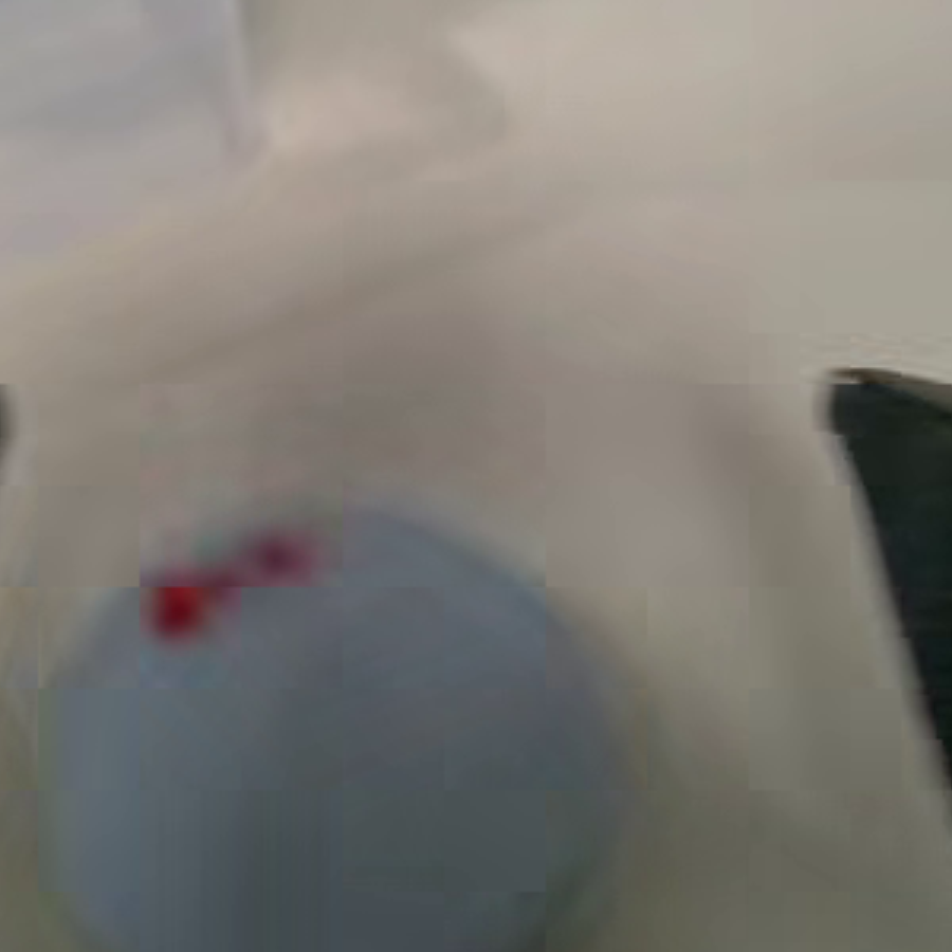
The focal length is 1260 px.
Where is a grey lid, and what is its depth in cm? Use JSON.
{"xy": [328, 763], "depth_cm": 9.4}
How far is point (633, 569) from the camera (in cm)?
11.3
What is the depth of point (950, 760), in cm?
8.3
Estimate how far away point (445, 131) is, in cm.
17.1
